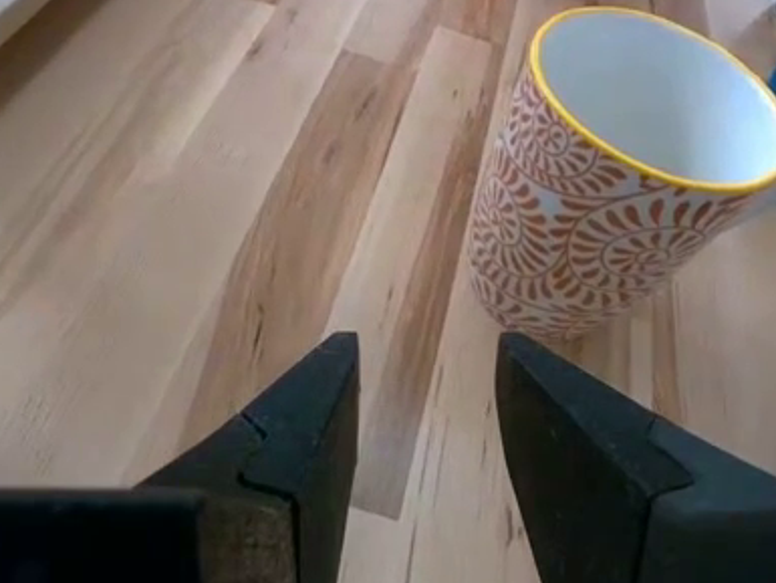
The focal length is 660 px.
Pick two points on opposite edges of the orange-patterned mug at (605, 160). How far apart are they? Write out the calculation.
True span: about 8.4 cm
Edges: (529, 54), (680, 266)
Span in the image = sqrt((680 - 529)^2 + (266 - 54)^2) = 260 px
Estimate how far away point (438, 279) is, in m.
0.28
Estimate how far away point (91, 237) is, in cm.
25.6
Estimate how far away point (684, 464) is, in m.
0.06
